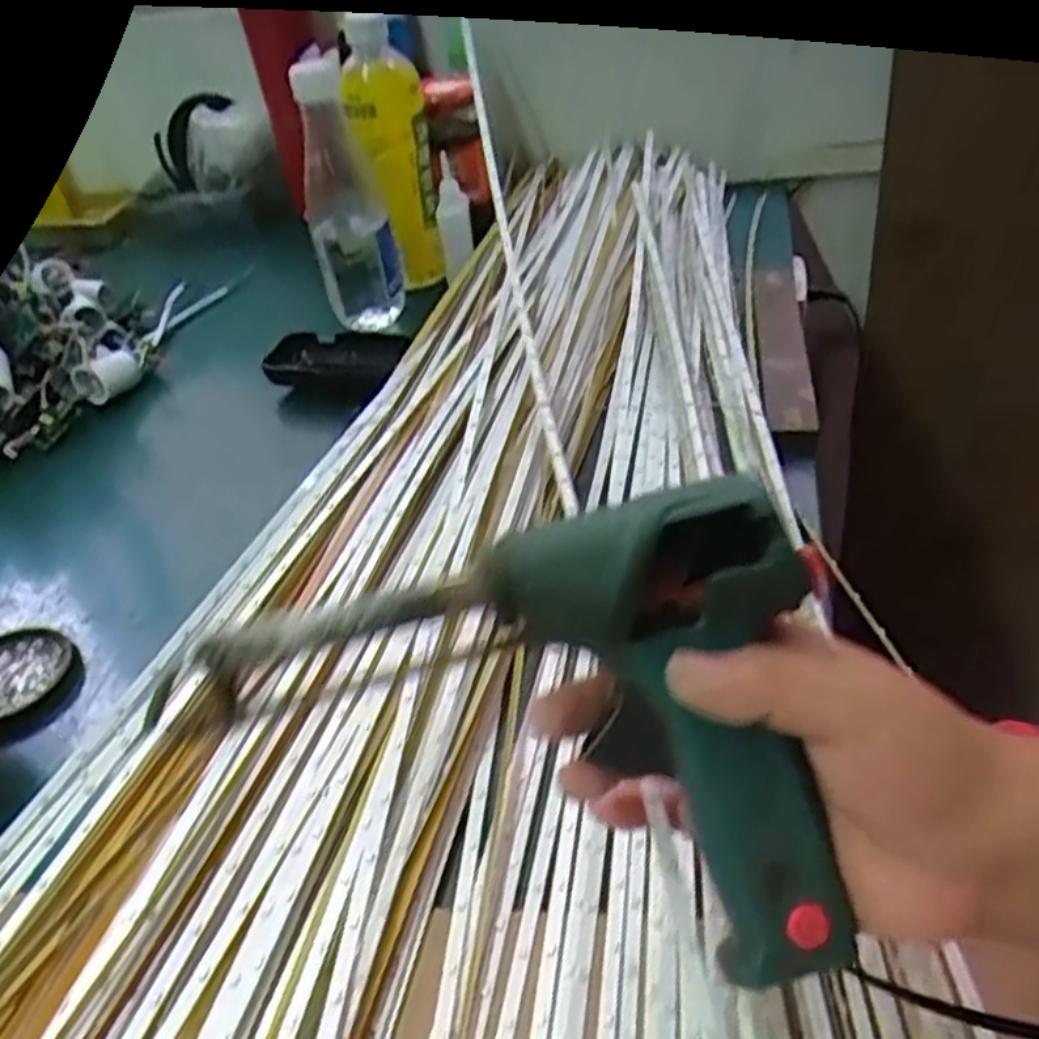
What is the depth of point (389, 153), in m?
0.690
